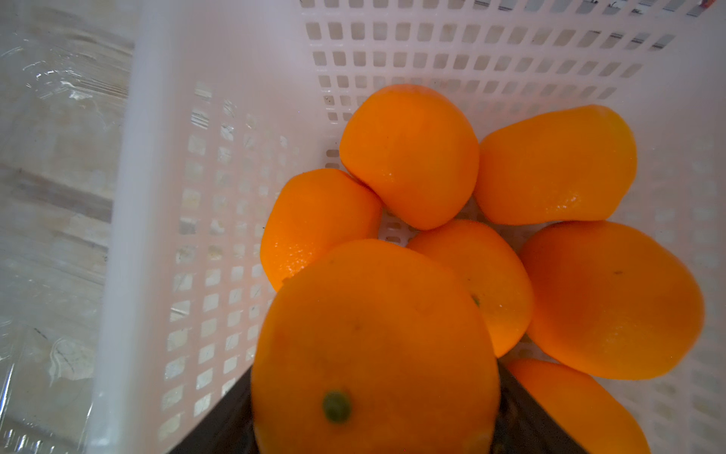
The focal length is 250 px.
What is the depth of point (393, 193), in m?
0.123
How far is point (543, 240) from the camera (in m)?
0.137
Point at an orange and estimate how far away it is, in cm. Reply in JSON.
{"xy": [376, 375], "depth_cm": 6.1}
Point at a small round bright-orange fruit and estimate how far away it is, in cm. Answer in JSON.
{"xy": [465, 244], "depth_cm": 12.7}
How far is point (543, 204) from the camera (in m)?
0.121
